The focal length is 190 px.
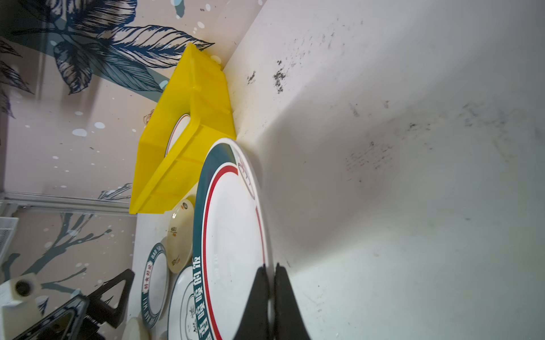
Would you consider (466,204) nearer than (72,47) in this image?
Yes

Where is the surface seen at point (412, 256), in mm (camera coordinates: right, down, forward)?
(116, 70, 158)

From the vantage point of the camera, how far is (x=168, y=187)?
453 millimetres

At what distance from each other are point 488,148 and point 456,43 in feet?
0.308

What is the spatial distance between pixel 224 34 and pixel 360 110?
0.416 m

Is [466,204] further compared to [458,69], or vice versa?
[458,69]

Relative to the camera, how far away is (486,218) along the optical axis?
0.441ft

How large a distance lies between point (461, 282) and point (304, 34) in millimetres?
341

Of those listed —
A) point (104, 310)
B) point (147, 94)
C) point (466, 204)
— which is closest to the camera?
point (466, 204)

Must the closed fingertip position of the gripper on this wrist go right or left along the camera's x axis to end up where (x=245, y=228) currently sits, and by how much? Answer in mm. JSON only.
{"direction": "left", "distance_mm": 20}

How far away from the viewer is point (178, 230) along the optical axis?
48.7cm

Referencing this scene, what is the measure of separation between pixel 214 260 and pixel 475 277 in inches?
8.33

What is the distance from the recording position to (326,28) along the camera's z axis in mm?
281

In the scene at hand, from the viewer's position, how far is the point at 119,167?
69.6 cm

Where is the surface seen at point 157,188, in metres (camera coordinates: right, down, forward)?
(-0.265, 0.046, 0.442)

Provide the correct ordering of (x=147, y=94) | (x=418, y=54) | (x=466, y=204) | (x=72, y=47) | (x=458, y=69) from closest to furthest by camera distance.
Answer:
(x=466, y=204) → (x=458, y=69) → (x=418, y=54) → (x=72, y=47) → (x=147, y=94)

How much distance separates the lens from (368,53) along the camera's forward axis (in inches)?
8.90

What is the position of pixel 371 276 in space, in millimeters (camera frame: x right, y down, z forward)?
(92, 94, 175)

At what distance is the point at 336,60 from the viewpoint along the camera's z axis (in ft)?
0.841

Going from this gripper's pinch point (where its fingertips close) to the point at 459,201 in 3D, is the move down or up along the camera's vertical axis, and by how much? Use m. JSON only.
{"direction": "up", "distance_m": 0.026}

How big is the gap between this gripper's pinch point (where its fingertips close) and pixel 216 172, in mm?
115

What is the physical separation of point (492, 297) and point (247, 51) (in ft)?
1.630

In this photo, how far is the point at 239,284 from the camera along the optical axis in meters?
0.155

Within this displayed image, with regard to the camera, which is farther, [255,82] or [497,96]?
[255,82]

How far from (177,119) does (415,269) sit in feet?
2.026

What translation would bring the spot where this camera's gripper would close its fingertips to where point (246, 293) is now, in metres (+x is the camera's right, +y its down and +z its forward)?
(-0.018, 0.039, 0.051)

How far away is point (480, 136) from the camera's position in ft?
0.477
